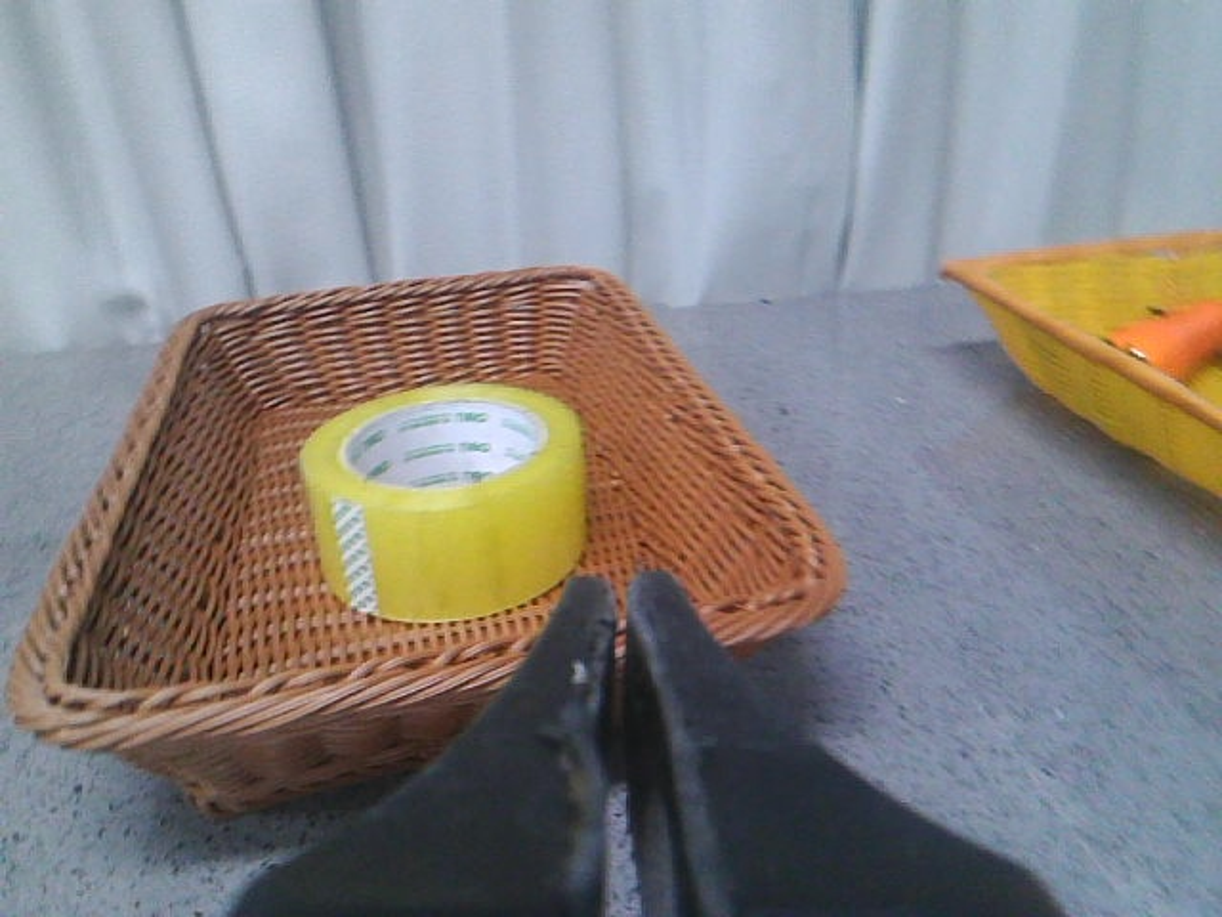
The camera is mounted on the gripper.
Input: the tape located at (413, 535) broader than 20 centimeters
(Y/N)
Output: N
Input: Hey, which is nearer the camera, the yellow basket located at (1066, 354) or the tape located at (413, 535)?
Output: the tape
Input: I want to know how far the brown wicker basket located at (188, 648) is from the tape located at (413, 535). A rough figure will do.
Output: 9 centimeters
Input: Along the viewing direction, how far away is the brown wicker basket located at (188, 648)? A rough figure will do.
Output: 33 centimeters
